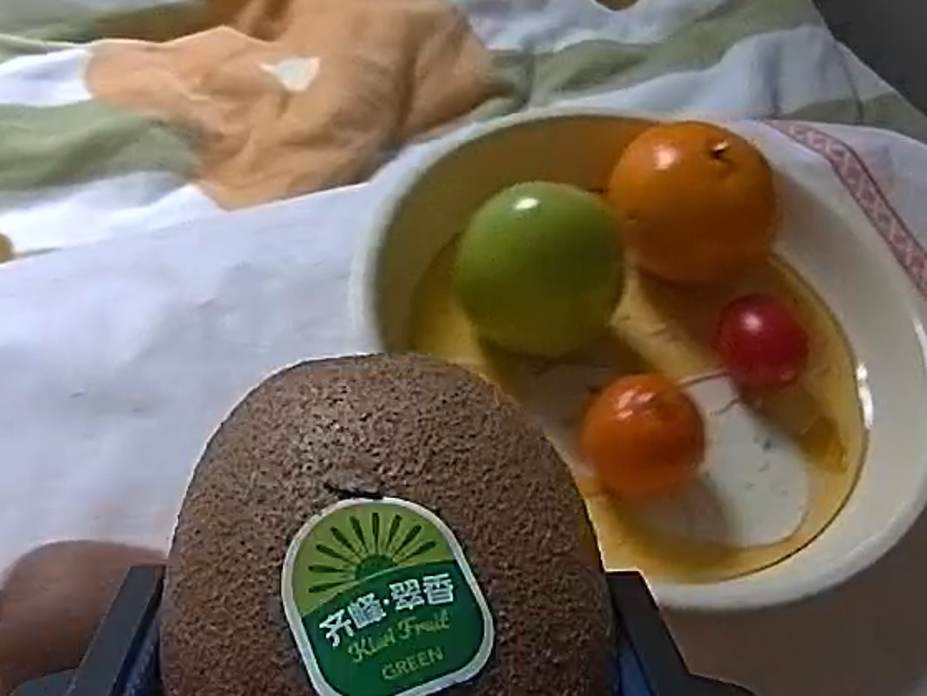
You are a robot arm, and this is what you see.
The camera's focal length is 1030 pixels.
Query: If you pan a magnifier upward starting at the photo's bottom edge, which of the green apple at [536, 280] or the kiwi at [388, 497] does it pass over first?
Result: the kiwi
Query: In a mirror-image copy of the picture, is the orange at [693, 197] farther left than the green apple?
Result: yes
Query: To drag a cursor across this photo from the orange at [693, 197] to the kiwi, which way would you move the mouse, left or right?
Result: left
Query: Counting sideways only, which of the green apple or the kiwi sits farther from the right side of the frame?
Result: the kiwi
Query: Towing the orange at [693, 197] and the kiwi away from the lens together, is the kiwi the trailing one?
Result: yes
Query: Suppose a depth-based mist overlay is applied to the picture. Which of the orange at [693, 197] or the kiwi would be hidden less by the mist?
Result: the kiwi
